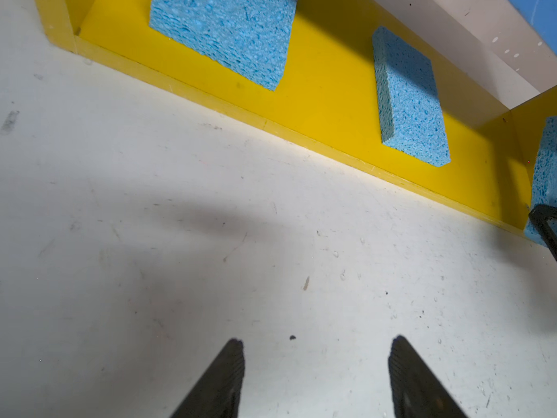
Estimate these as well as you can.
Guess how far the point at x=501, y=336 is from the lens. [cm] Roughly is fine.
Approximately 24 cm.
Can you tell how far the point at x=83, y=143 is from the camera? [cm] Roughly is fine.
Approximately 14 cm.
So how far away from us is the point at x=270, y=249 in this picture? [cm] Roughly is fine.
Approximately 17 cm.
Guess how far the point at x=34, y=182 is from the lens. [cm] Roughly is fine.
Approximately 13 cm.
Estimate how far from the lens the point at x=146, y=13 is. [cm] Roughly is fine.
Approximately 16 cm.
